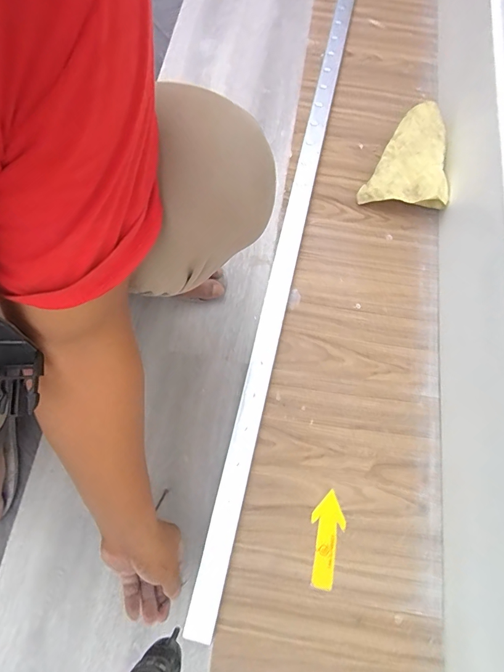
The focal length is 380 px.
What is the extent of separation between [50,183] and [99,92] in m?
0.047

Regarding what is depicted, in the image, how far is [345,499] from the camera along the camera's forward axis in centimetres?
55.7

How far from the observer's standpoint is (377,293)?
2.179ft

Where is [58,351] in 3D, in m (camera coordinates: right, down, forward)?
(-0.153, 0.012, 0.298)

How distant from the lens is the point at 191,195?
0.249 metres

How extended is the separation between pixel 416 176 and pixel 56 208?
66.1 centimetres

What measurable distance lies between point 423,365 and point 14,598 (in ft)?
2.227

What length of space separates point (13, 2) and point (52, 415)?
0.283 meters

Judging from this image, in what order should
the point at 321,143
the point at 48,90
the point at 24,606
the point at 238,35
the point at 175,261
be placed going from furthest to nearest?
the point at 238,35
the point at 321,143
the point at 24,606
the point at 175,261
the point at 48,90

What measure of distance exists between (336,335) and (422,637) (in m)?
0.432

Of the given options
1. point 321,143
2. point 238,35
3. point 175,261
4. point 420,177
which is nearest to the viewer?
point 175,261

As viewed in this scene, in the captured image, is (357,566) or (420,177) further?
(420,177)

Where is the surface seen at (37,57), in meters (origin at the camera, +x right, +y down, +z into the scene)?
(-0.077, -0.101, 0.137)

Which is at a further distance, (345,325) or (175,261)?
(345,325)

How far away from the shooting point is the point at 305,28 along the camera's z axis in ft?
2.825

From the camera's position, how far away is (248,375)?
0.587m

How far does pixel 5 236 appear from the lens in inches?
7.79

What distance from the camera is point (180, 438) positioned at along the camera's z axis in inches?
22.71

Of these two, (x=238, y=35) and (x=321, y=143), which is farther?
(x=238, y=35)

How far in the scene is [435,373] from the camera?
61.6cm

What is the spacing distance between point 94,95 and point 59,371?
8.57 inches

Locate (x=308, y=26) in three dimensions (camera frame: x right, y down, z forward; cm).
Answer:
(12.8, -70.5, 86.0)

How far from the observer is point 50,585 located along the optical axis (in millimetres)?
508
